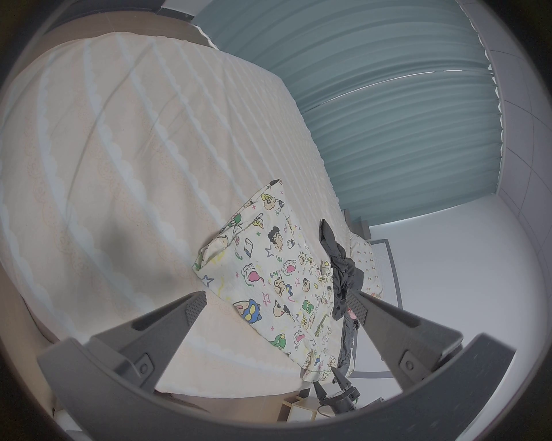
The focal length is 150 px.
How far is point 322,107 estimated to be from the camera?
113.4 cm

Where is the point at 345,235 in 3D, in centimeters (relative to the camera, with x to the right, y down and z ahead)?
(63.0, 13.5, 126.8)

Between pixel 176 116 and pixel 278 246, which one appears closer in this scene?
pixel 176 116

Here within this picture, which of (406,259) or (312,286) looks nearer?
(312,286)

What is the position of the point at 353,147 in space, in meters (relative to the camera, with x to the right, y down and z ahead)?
(0.784, -0.737, 1.304)

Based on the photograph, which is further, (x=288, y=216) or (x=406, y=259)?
(x=406, y=259)

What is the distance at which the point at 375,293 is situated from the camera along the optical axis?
118.3 centimetres

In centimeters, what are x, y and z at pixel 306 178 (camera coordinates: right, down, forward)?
(14.8, -19.8, 67.6)

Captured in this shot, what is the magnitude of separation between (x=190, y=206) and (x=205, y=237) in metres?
0.048

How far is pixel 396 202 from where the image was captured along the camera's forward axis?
5.076ft

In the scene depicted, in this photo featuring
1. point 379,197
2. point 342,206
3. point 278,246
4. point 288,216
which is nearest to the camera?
point 278,246

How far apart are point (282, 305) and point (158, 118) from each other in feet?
1.280

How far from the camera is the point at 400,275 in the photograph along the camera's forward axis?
49.44 inches

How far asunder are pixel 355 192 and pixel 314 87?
1213mm

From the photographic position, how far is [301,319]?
1.066ft

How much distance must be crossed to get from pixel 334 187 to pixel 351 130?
2.221 ft

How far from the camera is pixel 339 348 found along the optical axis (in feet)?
2.010

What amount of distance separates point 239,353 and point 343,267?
0.606 metres

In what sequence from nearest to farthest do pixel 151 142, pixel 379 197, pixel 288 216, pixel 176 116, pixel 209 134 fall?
pixel 151 142
pixel 176 116
pixel 209 134
pixel 288 216
pixel 379 197

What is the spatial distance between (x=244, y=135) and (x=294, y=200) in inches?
9.95

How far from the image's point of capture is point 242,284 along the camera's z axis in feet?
0.661

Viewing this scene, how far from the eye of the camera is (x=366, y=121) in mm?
1093

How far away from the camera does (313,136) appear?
1346mm
